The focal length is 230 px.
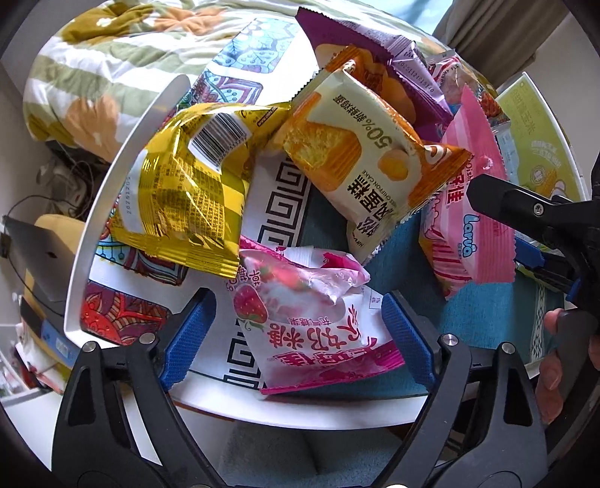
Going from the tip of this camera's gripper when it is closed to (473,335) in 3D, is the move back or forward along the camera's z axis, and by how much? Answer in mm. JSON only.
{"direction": "forward", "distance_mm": 27}

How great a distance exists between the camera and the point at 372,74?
12.1cm

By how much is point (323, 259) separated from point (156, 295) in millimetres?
103

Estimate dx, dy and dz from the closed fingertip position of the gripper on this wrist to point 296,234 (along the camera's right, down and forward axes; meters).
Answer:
(-0.002, -0.032, 0.020)

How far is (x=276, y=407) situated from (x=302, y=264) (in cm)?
8.7

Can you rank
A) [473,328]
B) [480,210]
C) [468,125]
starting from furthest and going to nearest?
[473,328], [468,125], [480,210]

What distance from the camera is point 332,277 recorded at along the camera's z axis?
3.77 inches

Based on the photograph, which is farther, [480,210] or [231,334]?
[231,334]

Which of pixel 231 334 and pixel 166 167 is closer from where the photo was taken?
pixel 166 167

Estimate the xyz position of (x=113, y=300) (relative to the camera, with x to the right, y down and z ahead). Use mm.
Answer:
(-111, 42, 100)

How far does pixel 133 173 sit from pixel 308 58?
215 millimetres

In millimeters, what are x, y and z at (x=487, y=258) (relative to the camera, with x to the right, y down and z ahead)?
(87, 13, 81)

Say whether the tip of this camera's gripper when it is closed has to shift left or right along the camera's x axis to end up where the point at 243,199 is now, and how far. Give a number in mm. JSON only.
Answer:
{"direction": "left", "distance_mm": 30}

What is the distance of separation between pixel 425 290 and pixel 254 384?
14.2 cm

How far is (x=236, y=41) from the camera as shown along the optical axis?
0.187 metres

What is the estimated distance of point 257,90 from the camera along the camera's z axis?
0.579ft

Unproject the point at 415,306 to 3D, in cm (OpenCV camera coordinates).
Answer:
(8.8, 5.8, 15.4)

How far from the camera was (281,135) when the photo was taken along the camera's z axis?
0.124m

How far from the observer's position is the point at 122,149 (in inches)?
3.93

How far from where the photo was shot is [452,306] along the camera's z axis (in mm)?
161

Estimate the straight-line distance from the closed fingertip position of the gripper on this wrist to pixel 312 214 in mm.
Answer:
53

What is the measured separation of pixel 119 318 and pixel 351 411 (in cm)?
15.4

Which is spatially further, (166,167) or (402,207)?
(402,207)

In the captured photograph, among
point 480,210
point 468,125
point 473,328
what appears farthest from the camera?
point 473,328

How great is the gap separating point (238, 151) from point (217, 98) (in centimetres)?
9.0

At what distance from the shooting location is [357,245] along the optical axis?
0.138m

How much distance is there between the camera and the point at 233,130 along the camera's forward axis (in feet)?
0.368
